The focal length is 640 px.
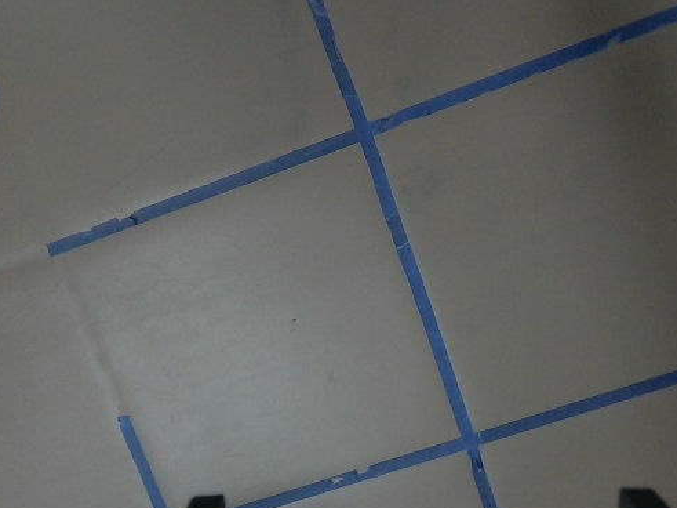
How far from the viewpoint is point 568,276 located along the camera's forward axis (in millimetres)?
444

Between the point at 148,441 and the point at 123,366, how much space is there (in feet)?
0.201

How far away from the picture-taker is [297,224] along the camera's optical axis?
0.461 m

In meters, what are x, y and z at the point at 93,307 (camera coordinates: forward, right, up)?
(0.486, -0.182, -0.040)

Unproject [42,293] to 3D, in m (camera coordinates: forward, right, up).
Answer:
(0.489, -0.221, -0.030)

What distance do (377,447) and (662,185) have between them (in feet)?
0.905

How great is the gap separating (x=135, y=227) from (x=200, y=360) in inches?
4.29

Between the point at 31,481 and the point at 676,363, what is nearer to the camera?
the point at 676,363

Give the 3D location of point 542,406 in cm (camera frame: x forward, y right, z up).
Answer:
(45.9, 14.9, -11.1)

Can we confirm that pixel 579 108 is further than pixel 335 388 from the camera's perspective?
No

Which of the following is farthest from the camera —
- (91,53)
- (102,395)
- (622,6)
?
(102,395)

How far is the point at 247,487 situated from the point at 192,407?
7.5cm

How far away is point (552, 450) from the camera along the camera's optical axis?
46.2 centimetres

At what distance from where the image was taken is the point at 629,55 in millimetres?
421

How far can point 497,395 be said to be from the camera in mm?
461

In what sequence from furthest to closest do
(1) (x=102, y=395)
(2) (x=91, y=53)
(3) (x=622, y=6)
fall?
(1) (x=102, y=395) > (2) (x=91, y=53) > (3) (x=622, y=6)

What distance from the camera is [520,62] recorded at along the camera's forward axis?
1.408 ft

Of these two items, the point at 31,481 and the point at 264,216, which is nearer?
the point at 264,216

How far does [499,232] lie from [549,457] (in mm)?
172

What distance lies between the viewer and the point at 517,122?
43.4cm

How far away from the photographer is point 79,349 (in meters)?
0.492

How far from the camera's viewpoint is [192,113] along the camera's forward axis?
459 mm

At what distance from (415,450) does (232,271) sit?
19.0 centimetres
